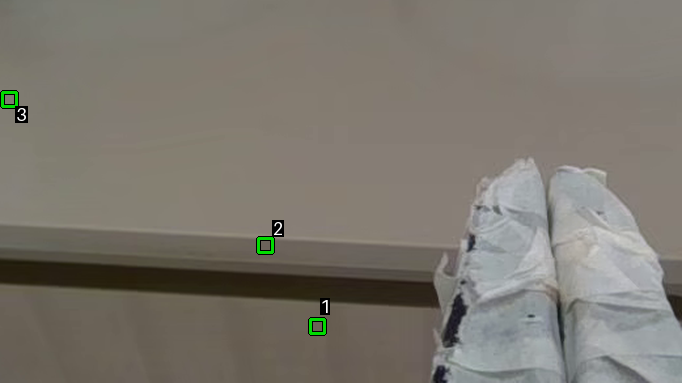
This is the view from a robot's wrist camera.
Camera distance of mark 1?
~39.2 cm
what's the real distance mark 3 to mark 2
~16.5 cm
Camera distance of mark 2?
~36.6 cm
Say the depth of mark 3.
~44.8 cm
